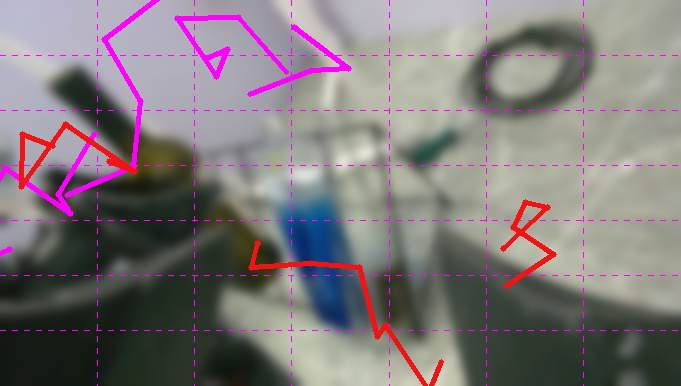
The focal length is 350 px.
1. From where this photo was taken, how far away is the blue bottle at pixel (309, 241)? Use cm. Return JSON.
{"result_cm": 45.6}
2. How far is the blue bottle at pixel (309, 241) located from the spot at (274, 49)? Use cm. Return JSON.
{"result_cm": 63.6}
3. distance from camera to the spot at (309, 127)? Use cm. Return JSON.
{"result_cm": 81.8}
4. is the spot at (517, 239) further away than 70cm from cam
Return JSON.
{"result": false}
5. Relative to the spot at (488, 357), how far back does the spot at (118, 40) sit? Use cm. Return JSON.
{"result_cm": 55.8}
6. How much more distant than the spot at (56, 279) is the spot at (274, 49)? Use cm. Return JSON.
{"result_cm": 63.0}
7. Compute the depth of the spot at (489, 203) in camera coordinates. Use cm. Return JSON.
{"result_cm": 48.5}
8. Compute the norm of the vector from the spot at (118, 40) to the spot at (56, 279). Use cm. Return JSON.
{"result_cm": 56.2}
